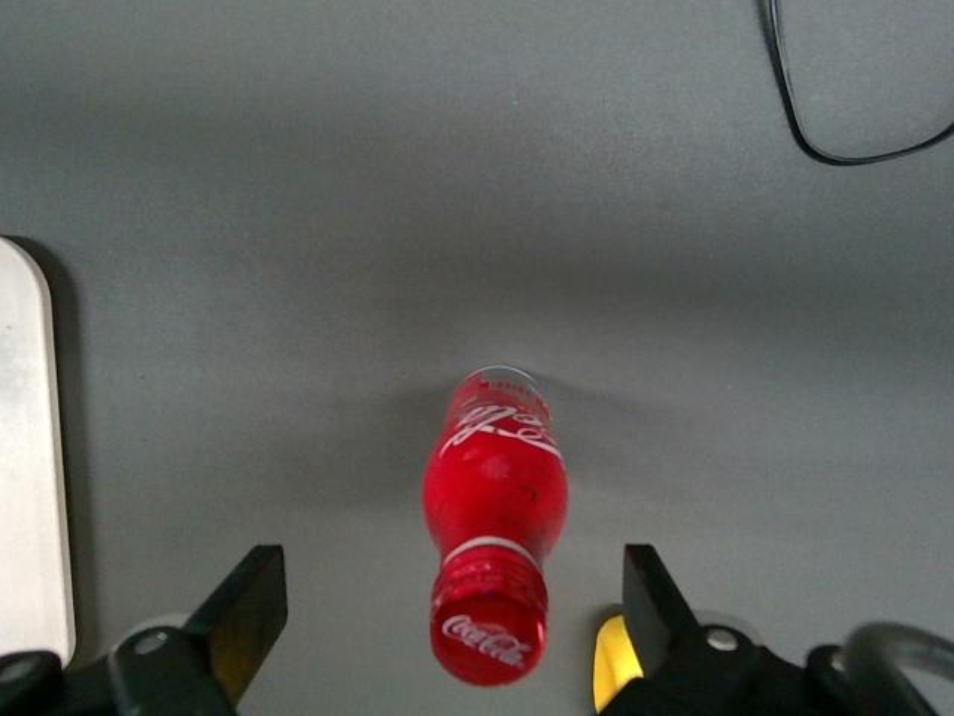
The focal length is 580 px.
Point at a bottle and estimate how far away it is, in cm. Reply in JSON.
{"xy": [495, 481], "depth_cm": 16.4}
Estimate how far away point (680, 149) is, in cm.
28.4
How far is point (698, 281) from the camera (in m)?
0.294
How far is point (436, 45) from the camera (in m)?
0.279
